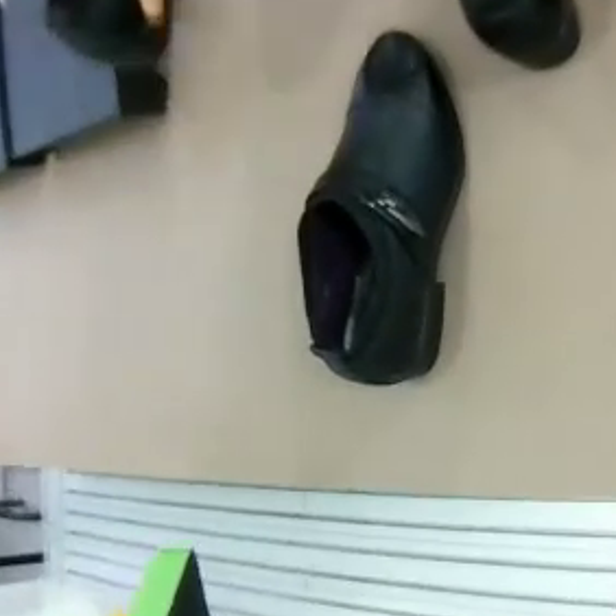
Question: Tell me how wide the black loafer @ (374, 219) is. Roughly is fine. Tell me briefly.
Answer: Somewhere near 10 centimetres.

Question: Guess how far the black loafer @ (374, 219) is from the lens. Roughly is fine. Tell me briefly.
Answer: About 52 centimetres from the camera.

